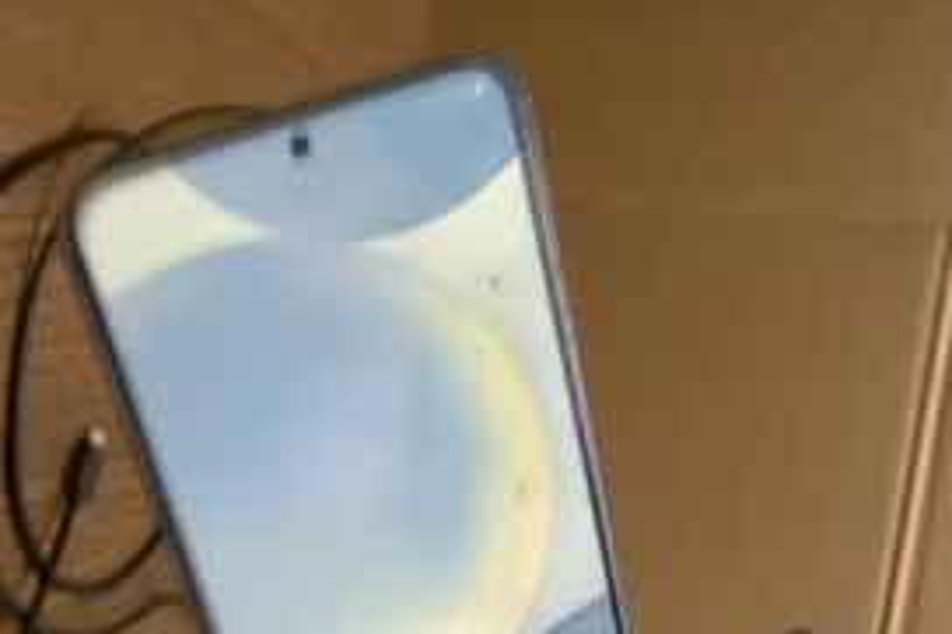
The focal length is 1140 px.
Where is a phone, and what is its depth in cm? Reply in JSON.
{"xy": [316, 271], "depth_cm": 17.5}
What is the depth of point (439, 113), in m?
0.175
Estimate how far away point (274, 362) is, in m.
0.177
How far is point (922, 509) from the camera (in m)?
0.907
